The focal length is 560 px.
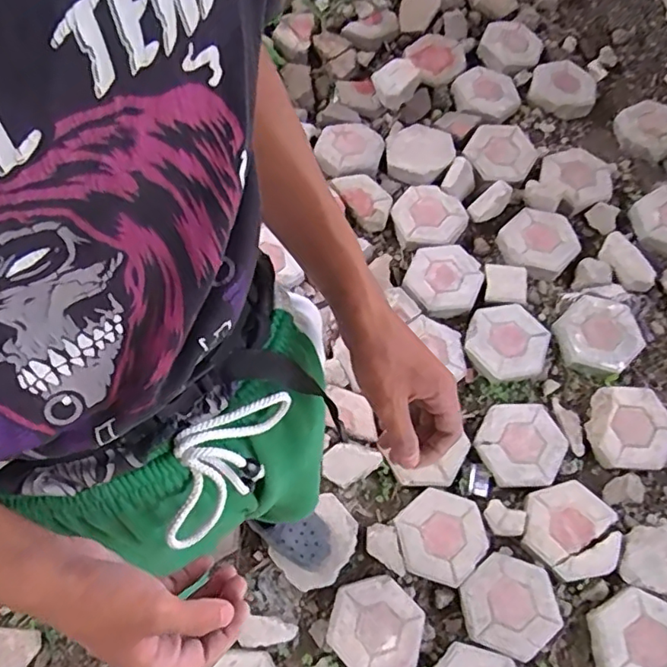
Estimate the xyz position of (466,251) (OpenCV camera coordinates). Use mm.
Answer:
(361, -223, 1564)

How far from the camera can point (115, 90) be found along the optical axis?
0.657ft

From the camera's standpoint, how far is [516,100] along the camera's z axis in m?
1.764

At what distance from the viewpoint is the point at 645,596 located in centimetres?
122.3

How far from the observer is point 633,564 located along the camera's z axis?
49.60 inches

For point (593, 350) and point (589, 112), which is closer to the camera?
point (593, 350)

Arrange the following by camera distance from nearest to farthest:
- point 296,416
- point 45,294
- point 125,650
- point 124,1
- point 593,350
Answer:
point 124,1 < point 45,294 < point 125,650 < point 296,416 < point 593,350

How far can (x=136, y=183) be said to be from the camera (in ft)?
0.788

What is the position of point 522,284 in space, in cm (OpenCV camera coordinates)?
(49.3, -12.7, 149.9)

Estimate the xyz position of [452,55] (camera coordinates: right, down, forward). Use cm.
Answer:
(36.6, -86.3, 179.6)

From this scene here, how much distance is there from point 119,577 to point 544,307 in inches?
55.43

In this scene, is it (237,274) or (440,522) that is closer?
(237,274)

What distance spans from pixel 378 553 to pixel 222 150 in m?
1.188

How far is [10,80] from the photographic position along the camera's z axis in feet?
0.561

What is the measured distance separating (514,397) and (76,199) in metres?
1.333

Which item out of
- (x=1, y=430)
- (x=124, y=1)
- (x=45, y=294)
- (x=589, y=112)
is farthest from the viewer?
(x=589, y=112)

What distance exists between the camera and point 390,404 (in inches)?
16.06

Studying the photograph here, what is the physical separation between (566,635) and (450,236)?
3.307 ft

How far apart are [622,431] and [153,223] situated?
136.6 centimetres

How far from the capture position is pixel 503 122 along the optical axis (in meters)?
1.718

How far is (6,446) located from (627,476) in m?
1.374

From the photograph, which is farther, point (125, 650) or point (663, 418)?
point (663, 418)

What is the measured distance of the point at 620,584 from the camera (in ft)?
4.115
